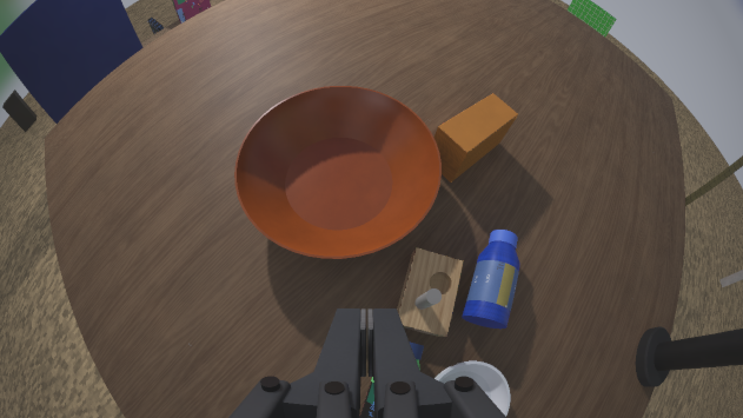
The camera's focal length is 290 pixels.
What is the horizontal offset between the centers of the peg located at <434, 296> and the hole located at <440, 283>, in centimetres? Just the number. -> 2.6
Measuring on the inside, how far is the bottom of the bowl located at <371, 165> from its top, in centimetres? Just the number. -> 4.6
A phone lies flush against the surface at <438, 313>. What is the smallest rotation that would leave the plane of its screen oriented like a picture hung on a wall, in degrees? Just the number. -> 90
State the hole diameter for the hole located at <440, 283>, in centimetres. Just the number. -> 2.2
